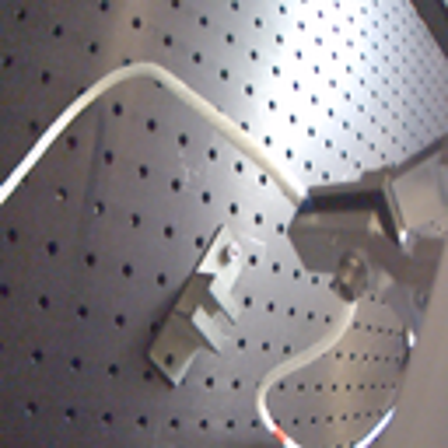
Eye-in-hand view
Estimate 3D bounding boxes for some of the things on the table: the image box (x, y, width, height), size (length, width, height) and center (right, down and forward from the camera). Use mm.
- metal bracket: [147, 228, 95, 157]; [87, 34, 28]; [-10, 43, 244] mm

